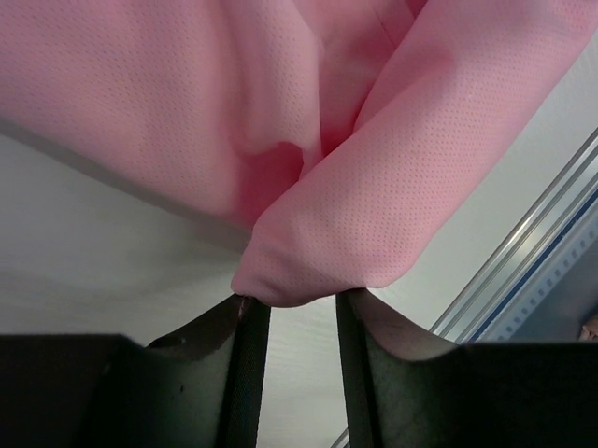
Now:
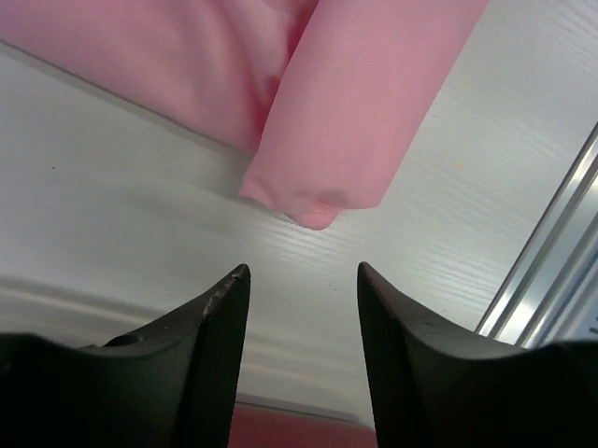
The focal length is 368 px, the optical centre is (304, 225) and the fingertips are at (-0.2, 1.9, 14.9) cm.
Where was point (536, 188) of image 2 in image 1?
[472, 256]
